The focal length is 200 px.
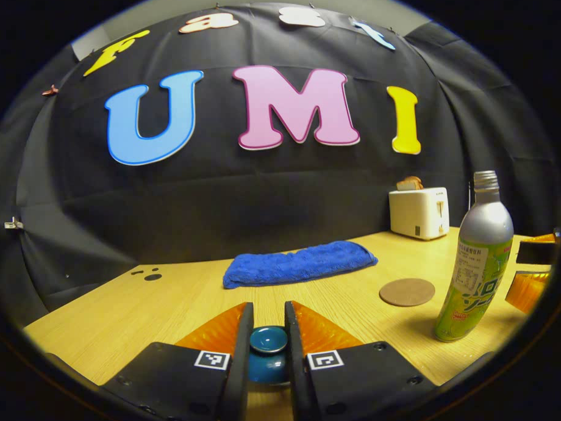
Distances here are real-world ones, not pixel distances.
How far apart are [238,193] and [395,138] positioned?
0.570 meters

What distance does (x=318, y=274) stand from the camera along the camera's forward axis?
1.234ft

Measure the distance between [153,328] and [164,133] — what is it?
51.4cm

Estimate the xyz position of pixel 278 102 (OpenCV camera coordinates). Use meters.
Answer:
(-0.001, -0.341, 0.470)

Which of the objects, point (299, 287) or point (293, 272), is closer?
point (299, 287)

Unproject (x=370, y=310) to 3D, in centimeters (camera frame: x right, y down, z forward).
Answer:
(13.2, 15.9, 22.4)

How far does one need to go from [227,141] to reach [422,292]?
57.0cm

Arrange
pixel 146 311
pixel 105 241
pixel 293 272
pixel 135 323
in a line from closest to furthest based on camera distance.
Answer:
pixel 135 323 → pixel 146 311 → pixel 293 272 → pixel 105 241

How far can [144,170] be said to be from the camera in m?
0.443

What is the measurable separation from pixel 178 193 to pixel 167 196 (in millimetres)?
35

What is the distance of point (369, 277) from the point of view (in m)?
0.339

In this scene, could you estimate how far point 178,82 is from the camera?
393mm

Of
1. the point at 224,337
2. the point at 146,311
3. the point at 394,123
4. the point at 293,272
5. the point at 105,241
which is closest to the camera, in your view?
the point at 224,337

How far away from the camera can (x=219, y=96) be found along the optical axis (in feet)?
1.439

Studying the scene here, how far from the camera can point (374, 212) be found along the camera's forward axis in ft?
2.076

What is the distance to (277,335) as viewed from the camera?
9.5cm

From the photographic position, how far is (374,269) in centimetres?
36.7

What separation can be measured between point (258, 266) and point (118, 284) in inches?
15.90

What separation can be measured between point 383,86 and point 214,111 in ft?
1.966

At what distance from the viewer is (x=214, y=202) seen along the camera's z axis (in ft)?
1.705

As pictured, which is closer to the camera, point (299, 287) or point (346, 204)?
point (299, 287)

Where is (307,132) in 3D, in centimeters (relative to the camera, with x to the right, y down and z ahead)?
(7.7, -25.1, 50.8)
